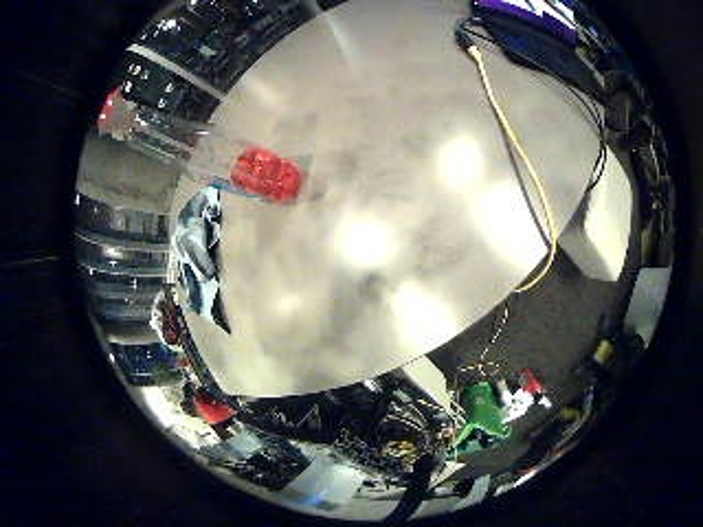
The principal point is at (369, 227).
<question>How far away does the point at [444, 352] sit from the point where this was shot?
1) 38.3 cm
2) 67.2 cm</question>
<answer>2) 67.2 cm</answer>
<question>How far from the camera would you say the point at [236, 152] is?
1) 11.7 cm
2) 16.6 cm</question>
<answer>1) 11.7 cm</answer>
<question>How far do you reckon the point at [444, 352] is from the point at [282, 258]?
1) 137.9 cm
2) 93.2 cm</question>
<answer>2) 93.2 cm</answer>
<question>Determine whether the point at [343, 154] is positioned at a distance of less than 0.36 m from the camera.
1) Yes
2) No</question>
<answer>1) Yes</answer>
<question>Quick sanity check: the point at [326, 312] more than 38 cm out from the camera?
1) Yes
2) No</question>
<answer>2) No</answer>
